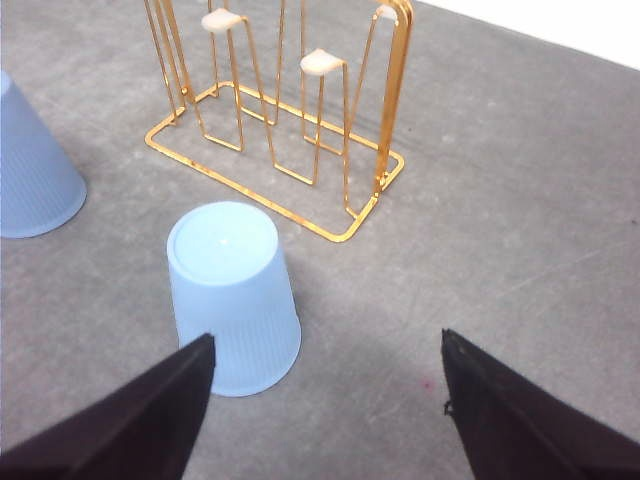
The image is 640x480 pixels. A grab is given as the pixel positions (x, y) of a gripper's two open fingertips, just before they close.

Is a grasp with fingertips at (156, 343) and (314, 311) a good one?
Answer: No

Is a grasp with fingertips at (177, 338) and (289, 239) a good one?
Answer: Yes

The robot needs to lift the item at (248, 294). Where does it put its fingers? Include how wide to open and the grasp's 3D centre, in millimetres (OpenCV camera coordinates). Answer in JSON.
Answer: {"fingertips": [[153, 300], [301, 270]], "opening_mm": 83, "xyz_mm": [-55, 26, 256]}

